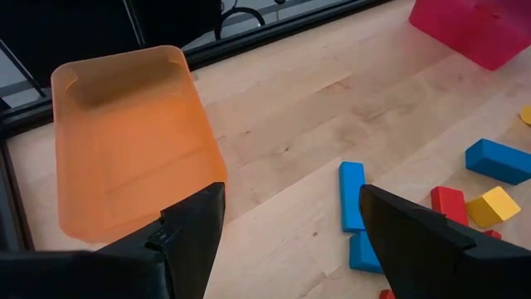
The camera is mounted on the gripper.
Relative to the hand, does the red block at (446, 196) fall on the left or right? right
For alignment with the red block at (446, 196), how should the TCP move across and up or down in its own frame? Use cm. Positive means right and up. [18.6, -9.0]
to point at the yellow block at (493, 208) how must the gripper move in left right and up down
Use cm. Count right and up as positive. [22.3, -9.3]
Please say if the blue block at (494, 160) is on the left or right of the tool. right
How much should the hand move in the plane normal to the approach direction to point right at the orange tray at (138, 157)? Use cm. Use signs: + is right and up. [-15.2, -5.1]
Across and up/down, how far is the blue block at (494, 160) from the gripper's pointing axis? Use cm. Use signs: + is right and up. [25.2, -5.9]
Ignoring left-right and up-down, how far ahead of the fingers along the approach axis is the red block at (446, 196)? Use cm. 16.3
